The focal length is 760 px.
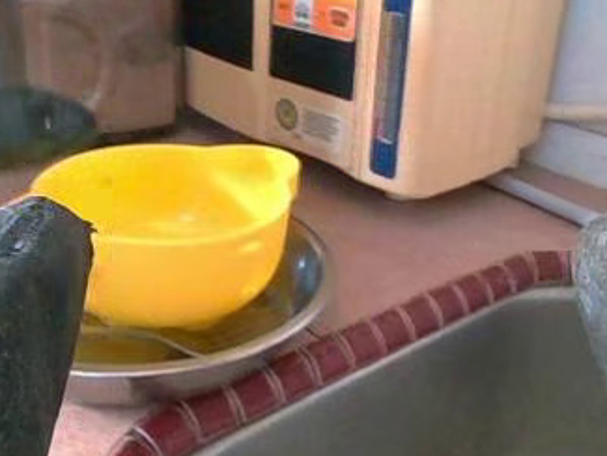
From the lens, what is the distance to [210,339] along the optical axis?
304mm

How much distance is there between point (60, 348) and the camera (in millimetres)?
88

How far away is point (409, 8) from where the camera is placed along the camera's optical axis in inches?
14.89

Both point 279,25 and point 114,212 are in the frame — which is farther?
point 279,25

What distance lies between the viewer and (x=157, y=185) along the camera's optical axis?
0.362 meters

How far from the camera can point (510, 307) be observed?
394mm

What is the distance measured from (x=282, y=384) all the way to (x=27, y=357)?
237mm

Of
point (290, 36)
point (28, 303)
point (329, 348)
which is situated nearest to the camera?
point (28, 303)

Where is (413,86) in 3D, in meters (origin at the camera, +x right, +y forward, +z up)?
(0.057, 0.392, 0.074)

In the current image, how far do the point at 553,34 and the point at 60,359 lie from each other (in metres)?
0.448

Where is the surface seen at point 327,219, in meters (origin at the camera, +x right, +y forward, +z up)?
(0.013, 0.439, 0.005)

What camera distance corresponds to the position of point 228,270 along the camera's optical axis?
0.291m

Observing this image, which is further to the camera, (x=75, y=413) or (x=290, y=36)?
(x=290, y=36)

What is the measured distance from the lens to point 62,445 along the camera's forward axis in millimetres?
260

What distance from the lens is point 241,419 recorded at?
29.4 cm

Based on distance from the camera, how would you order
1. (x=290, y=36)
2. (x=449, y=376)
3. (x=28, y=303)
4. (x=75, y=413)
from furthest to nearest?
(x=290, y=36) → (x=449, y=376) → (x=75, y=413) → (x=28, y=303)

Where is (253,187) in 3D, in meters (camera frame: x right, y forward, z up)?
(-0.025, 0.357, 0.019)

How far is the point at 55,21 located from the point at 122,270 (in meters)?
0.262

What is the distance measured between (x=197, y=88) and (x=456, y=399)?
0.938 ft

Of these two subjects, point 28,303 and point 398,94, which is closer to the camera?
point 28,303

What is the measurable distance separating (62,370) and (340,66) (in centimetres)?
35.0

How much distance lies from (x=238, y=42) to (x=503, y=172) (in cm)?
20.0

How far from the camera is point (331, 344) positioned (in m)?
0.328
